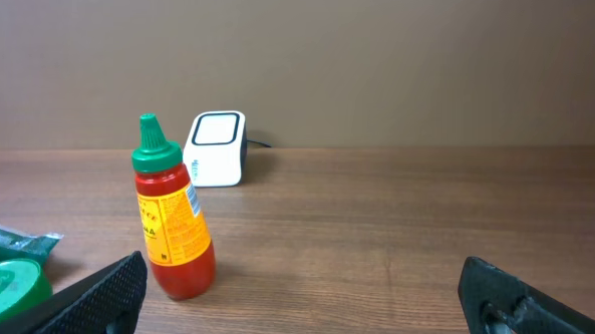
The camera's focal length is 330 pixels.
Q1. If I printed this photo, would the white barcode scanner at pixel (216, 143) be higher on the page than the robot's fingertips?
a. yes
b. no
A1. a. yes

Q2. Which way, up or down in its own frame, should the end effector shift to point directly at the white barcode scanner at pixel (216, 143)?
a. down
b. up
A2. a. down

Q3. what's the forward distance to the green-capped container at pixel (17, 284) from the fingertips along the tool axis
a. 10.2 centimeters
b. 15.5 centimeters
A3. a. 10.2 centimeters

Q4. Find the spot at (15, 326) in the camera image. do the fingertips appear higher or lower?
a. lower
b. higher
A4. b. higher

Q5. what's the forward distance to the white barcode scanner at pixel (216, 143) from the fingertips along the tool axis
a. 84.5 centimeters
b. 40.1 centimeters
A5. b. 40.1 centimeters

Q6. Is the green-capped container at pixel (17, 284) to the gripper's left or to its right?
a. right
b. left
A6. b. left

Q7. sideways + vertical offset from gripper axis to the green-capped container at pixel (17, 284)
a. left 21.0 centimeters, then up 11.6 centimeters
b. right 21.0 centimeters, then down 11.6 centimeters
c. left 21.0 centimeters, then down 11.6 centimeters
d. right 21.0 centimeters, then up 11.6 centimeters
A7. c. left 21.0 centimeters, then down 11.6 centimeters

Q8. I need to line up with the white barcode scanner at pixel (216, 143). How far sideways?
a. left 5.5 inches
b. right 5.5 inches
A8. a. left 5.5 inches

